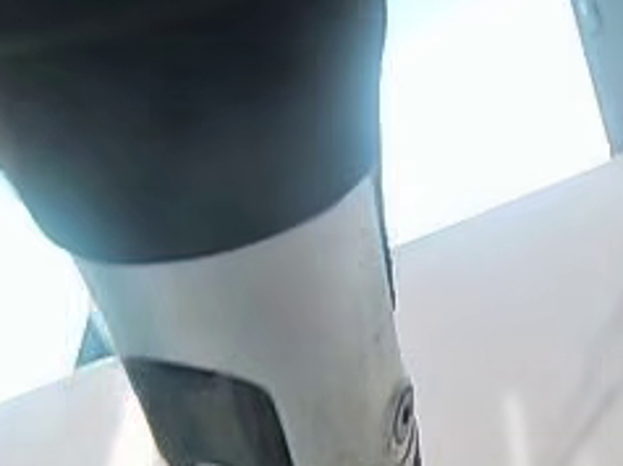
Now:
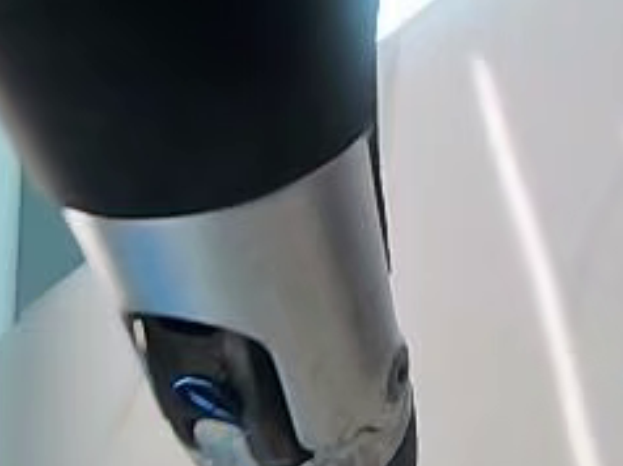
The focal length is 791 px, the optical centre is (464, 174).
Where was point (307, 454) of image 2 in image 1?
on the gripper
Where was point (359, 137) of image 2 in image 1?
on the gripper
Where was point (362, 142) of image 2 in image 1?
on the gripper
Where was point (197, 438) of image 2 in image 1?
on the gripper
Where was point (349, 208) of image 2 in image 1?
on the gripper
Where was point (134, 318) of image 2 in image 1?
on the gripper
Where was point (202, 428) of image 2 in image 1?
on the gripper
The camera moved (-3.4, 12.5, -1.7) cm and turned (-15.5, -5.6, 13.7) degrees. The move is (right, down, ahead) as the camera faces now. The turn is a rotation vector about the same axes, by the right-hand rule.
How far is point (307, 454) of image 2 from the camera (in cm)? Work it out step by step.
Same point in image 1: it moves with the camera, so can't triangulate
Estimated depth ~ 8.0 cm
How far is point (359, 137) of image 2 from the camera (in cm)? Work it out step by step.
Same point in image 1: it moves with the camera, so can't triangulate
Estimated depth ~ 6.7 cm
